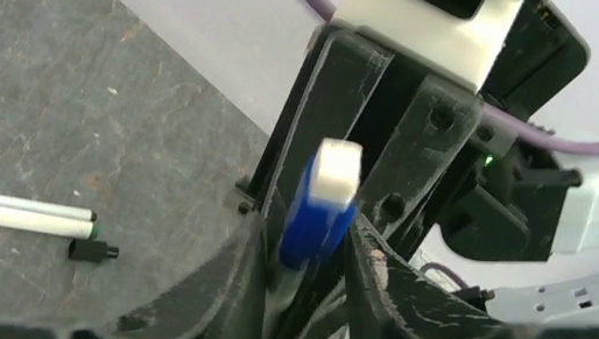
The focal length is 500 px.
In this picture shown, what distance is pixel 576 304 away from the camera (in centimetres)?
33.9

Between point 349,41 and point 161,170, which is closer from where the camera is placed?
point 349,41

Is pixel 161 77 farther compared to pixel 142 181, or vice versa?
pixel 161 77

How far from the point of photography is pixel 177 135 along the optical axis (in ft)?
1.729

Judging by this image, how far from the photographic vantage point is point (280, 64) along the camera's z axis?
63.9 centimetres

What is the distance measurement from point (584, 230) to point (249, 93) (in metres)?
0.467

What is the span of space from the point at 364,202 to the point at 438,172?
25mm

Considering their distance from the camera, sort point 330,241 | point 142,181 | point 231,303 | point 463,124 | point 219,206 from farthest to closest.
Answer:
point 219,206 > point 142,181 > point 463,124 > point 330,241 > point 231,303

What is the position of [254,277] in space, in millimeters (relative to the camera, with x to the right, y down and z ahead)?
(-9, 23, 107)

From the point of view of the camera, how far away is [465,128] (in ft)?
0.510

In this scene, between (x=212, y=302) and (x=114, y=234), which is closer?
(x=212, y=302)

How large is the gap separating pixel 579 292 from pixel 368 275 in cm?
31.9

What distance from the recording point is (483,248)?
0.264 meters

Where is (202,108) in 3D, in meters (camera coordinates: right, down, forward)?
(-0.113, -0.071, 0.590)

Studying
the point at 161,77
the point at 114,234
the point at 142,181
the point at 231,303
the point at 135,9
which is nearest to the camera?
the point at 231,303

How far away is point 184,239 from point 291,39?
0.984ft

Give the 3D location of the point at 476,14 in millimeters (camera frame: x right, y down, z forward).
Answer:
(58, -51, 164)

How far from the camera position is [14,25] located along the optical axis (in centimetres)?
47.2

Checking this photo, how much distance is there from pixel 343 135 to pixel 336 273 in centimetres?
4.4

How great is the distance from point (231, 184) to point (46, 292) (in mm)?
232

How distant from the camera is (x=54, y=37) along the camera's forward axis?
1.632 feet

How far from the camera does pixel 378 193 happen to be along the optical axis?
0.525 feet

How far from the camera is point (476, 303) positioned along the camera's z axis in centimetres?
38.6
